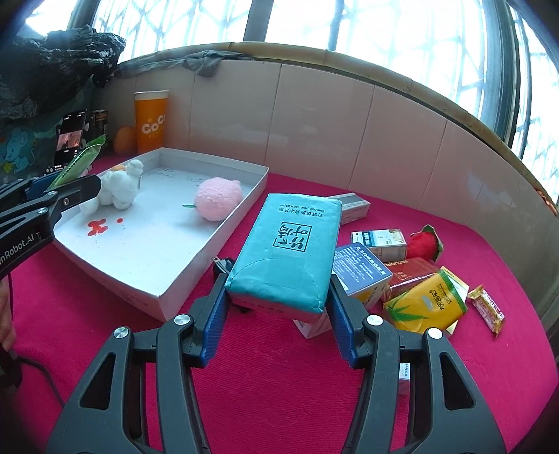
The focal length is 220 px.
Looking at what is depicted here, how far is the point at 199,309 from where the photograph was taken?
0.278ft

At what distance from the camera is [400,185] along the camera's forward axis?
17.16 inches

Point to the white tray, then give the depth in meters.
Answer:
(224, 224), 0.210 meters

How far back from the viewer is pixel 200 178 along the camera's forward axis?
1.235 ft

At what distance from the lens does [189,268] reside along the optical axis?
0.16 m

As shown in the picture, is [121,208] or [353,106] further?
[353,106]

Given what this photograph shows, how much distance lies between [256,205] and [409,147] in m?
0.36

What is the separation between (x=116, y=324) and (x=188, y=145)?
446 millimetres

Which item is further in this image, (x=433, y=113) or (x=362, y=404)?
(x=433, y=113)

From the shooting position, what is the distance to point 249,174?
1.238 feet

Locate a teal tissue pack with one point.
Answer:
(290,248)

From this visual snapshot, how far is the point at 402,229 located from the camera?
0.35 metres

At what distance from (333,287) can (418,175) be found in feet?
1.51

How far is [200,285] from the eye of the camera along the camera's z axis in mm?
188

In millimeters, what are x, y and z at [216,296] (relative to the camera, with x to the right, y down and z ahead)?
(-28, 31, 94)

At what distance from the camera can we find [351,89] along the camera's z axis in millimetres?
352

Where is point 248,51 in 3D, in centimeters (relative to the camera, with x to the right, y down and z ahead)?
(-6.2, -39.2, 35.3)

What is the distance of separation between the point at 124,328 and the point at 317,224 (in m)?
0.11
